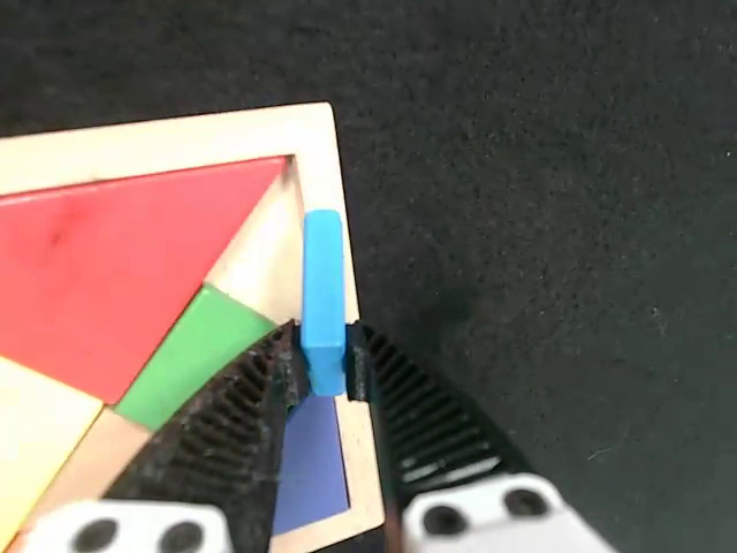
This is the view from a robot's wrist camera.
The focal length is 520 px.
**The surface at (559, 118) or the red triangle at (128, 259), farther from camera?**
The surface at (559, 118)

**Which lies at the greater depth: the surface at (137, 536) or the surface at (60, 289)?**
The surface at (60, 289)

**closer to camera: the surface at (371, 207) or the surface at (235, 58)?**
The surface at (235, 58)

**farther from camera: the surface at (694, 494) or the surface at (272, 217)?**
The surface at (694, 494)

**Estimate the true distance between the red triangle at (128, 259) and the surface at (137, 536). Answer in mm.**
64 millimetres

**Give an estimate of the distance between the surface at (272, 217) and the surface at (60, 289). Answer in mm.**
50 millimetres

